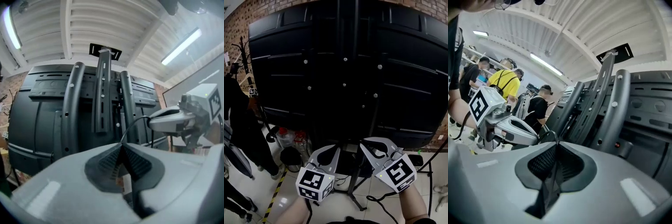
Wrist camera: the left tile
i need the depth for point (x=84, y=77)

roughly 26 cm

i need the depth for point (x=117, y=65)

roughly 136 cm

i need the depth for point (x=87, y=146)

roughly 23 cm

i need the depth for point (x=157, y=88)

roughly 154 cm

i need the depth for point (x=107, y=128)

roughly 22 cm

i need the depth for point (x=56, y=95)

roughly 20 cm

